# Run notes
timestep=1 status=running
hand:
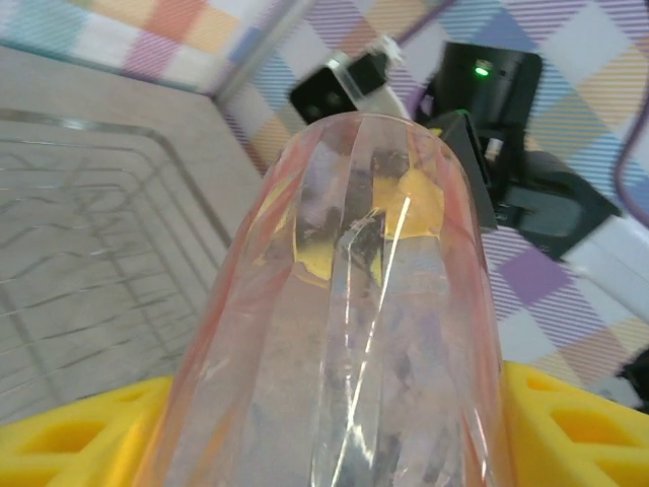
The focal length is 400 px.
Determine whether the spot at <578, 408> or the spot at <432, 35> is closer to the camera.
the spot at <578, 408>

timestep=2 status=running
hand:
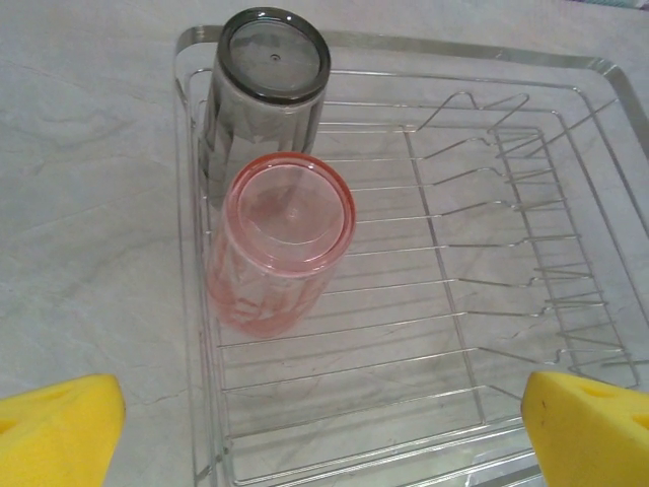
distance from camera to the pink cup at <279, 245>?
roughly 6.9 inches

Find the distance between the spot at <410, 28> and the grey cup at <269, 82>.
roughly 14.5 inches

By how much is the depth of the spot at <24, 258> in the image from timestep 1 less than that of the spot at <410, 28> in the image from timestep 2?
3.9 inches

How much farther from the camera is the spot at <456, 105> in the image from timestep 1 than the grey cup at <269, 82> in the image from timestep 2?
3.2 inches

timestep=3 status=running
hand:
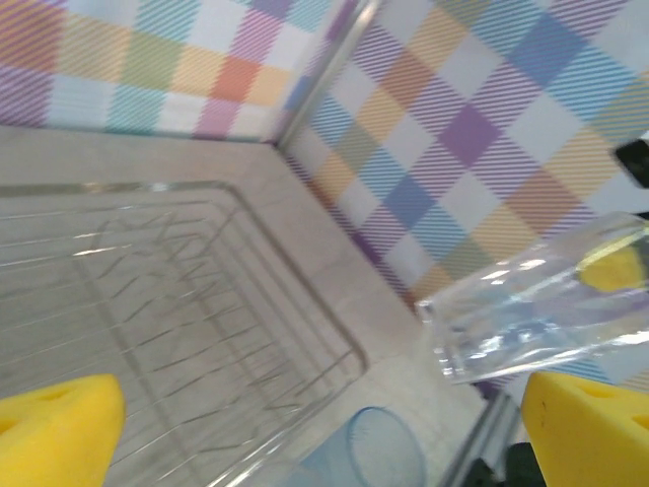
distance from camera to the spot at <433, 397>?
roughly 25.4 inches

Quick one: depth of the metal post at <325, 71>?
roughly 34.5 inches

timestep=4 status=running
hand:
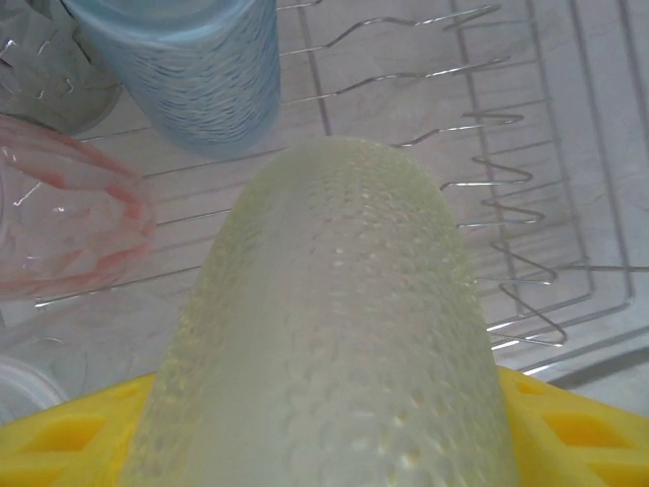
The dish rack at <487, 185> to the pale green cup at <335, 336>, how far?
roughly 11.1 inches

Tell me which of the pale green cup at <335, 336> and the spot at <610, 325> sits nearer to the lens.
the pale green cup at <335, 336>

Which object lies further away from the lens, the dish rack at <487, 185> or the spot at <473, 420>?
the dish rack at <487, 185>

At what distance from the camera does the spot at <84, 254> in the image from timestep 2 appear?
roughly 12.0 inches

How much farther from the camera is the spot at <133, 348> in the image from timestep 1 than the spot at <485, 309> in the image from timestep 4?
4.3 inches

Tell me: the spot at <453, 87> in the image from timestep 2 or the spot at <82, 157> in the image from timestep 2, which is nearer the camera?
the spot at <82, 157> in the image from timestep 2

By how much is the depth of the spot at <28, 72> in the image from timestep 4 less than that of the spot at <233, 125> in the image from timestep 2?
1.8 inches

